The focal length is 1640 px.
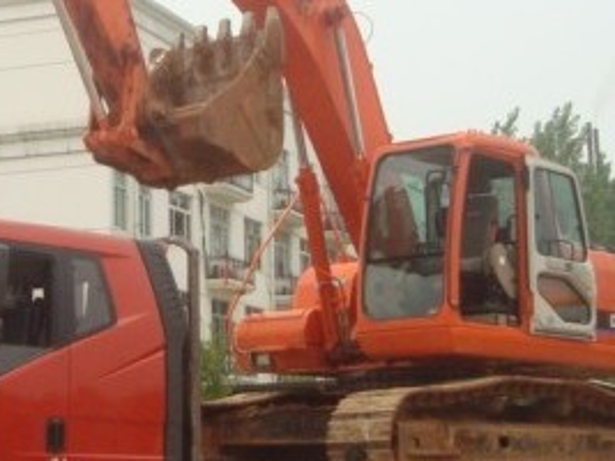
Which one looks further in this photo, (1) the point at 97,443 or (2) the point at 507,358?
(2) the point at 507,358

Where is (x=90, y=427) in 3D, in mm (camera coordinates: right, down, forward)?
(-1406, 1282, 10604)

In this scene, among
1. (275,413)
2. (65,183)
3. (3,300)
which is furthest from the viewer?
(65,183)

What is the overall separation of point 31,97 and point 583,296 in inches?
1237

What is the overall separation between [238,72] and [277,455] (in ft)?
10.8

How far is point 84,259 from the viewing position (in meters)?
10.8

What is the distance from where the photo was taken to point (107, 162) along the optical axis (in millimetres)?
11871

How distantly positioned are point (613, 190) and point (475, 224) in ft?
84.4

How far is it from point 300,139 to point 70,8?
8.48 feet

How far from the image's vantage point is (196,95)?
38.9 ft

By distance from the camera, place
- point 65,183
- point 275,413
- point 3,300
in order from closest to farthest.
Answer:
point 3,300 → point 275,413 → point 65,183

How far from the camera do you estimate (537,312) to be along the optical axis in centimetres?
1342

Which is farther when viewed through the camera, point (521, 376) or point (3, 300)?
point (521, 376)

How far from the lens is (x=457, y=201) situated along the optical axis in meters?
12.9

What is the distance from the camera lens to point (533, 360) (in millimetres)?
13525

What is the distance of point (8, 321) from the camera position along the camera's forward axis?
10.3 metres

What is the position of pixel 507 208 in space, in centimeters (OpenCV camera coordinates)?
(160, -18, 1337)

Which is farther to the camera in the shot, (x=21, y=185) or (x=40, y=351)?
(x=21, y=185)

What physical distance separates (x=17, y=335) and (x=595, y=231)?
28.4 m

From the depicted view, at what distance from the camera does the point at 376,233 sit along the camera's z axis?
43.7 feet

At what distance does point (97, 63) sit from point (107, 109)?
1.14 ft

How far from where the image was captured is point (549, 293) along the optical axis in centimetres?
1362

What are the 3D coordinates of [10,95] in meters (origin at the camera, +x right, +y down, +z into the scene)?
(-8.00, -3.64, 43.75)
